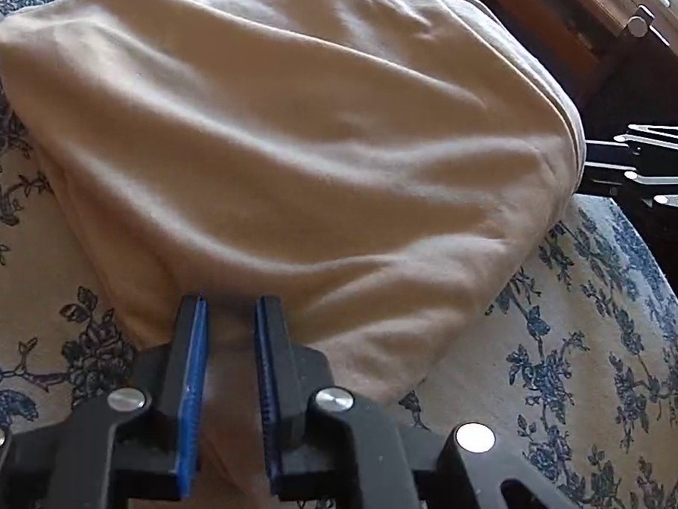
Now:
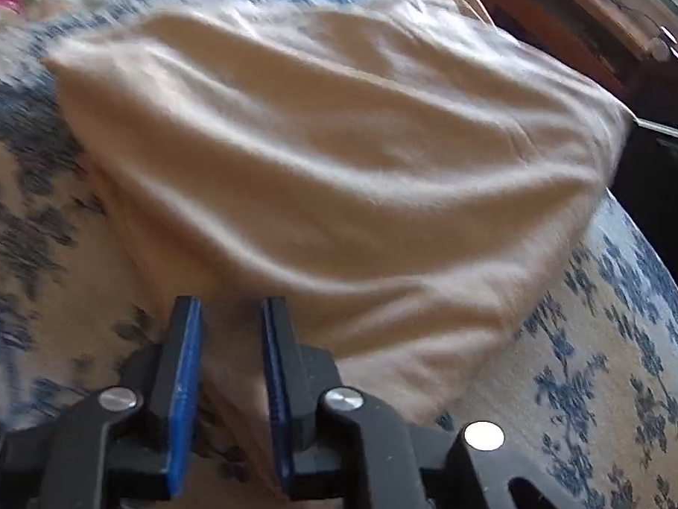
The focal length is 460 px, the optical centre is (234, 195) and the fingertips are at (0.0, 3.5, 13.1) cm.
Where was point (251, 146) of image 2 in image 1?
[193, 118]
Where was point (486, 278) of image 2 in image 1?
[453, 253]
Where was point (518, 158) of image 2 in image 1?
[485, 126]
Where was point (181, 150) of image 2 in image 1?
[120, 124]
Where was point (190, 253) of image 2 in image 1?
[132, 231]
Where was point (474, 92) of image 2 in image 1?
[436, 57]
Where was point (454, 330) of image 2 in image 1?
[417, 309]
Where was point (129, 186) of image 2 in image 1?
[68, 162]
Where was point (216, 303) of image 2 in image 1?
[159, 282]
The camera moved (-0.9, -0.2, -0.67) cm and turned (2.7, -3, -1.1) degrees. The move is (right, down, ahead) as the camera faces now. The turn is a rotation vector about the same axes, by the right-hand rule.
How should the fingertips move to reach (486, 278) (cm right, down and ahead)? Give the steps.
In image 1: (453, 253)
Lens distortion: too large to triangulate
Estimated depth: about 13.5 cm
Right of the camera: about 8.4 cm
Down from the camera: about 2.8 cm
From the fingertips = (right, down, depth) - fingertips = (8.4, 2.8, 13.5) - (0.0, 3.5, 13.1) = (8.4, -0.7, 0.4) cm
Between the fingers? no
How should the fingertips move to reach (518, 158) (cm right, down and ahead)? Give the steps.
In image 1: (485, 126)
Lens distortion: too large to triangulate
Estimated depth: about 16.1 cm
Right of the camera: about 11.6 cm
Down from the camera: about -1.5 cm
From the fingertips = (right, down, depth) - fingertips = (11.6, -1.5, 16.1) - (0.0, 3.5, 13.1) = (11.6, -5.0, 3.0) cm
Between the fingers? no
